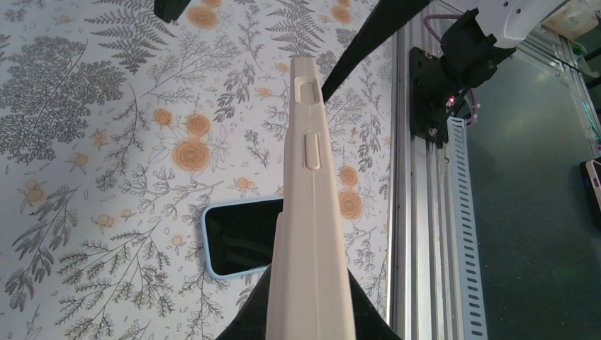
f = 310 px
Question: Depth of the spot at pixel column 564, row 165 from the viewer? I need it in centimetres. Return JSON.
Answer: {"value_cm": 62.2}

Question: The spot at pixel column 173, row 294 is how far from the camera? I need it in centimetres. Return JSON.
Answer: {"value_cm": 28.6}

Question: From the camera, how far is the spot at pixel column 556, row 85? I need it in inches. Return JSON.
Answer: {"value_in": 29.8}

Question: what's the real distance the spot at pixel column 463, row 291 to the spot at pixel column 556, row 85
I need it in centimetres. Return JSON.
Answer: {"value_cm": 66.2}

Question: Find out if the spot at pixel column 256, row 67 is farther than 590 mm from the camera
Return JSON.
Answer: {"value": false}

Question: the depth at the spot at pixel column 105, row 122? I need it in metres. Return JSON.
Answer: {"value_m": 0.323}

